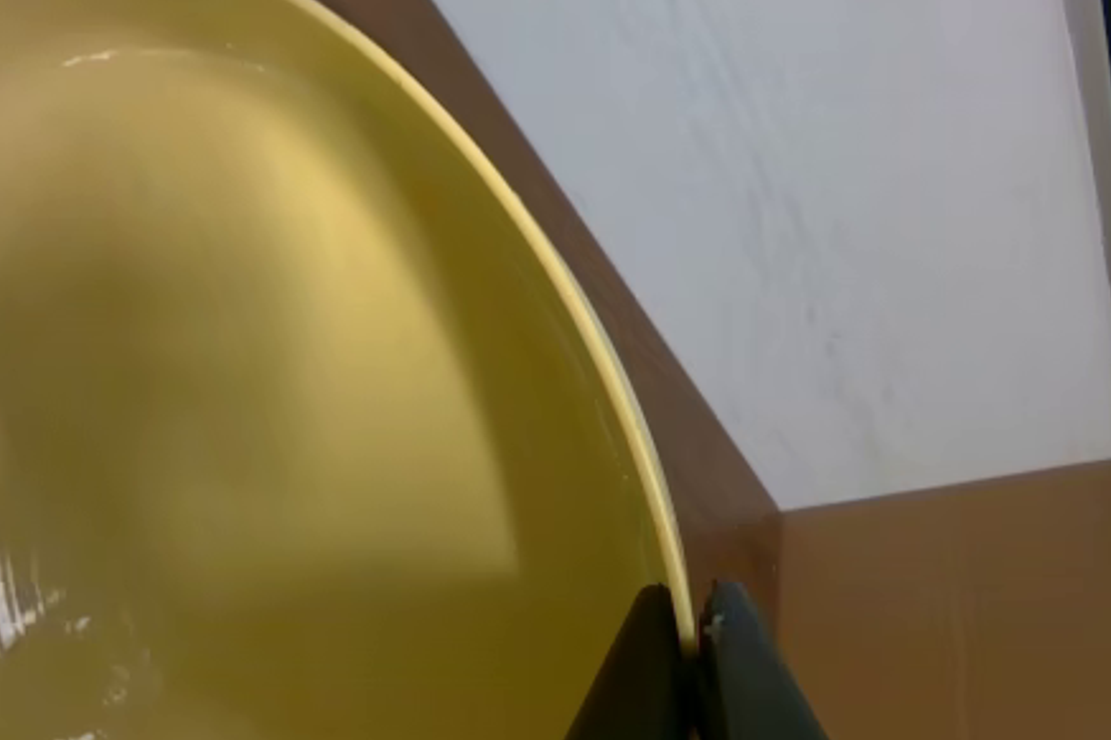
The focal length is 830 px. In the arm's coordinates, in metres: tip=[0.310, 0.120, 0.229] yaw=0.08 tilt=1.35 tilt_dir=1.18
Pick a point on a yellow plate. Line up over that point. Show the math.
Yellow plate: pixel (265, 509)
Going straight down, the gripper lands at: (76, 725)
Gap right in the image ≈ -0.008 m (measured parallel to the ground, though from here the point appears right of the landing spot)
Gap up in the image ≈ 0.027 m
Image right, in the arm's axes = (cos(yaw), sin(yaw)) = (cos(0.08), sin(0.08)) = (0.997, 0.080)
Image up, in the arm's axes = (-sin(yaw), cos(yaw)) = (-0.080, 0.997)
Move = gap right · image right + gap up · image up = -0.008 · (0.997, 0.080) + 0.027 · (-0.080, 0.997) = (-0.010, 0.026) m
Target = tip + move = (0.310, 0.120) + (-0.010, 0.026) = (0.300, 0.146) m
Length of the move = √((-0.010)² + 0.026²) = 0.028 m
Lined up before moving (within 0.02 m)? 0.028 ≥ 0.02, so no
